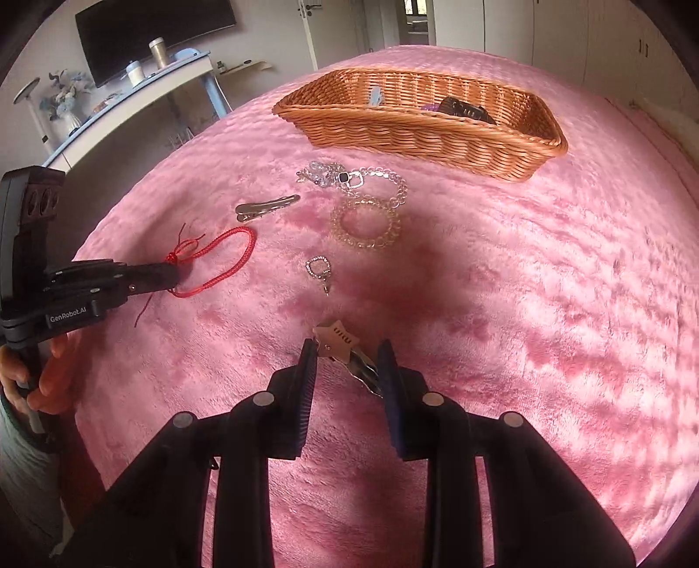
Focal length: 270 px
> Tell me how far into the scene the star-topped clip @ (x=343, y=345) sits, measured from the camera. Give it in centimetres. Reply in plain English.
The camera is separated from the star-topped clip @ (x=343, y=345) by 12.9 centimetres.
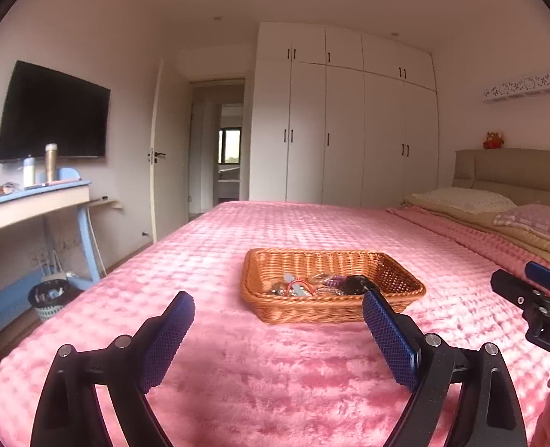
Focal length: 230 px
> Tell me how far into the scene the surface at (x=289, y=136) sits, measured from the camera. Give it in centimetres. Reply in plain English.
The camera is separated from the surface at (x=289, y=136) by 213.1 centimetres.
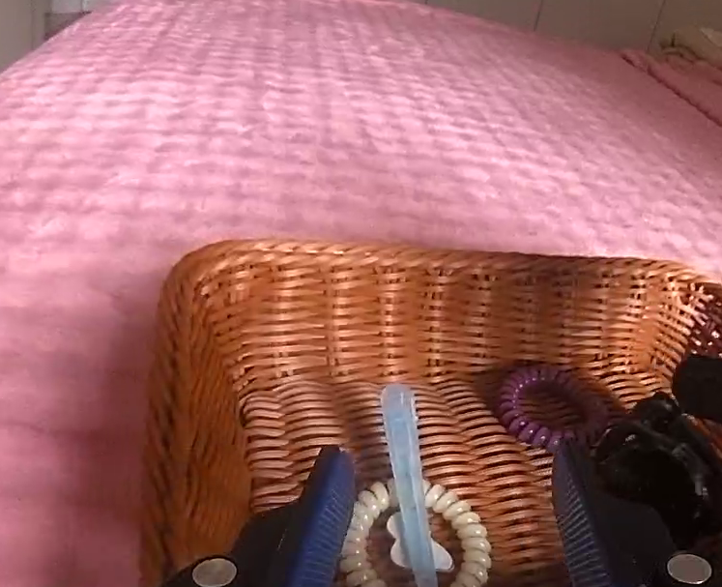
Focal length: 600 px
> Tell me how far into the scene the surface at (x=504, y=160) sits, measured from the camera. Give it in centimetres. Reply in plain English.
The camera is separated from the surface at (x=504, y=160) by 52.5 centimetres.
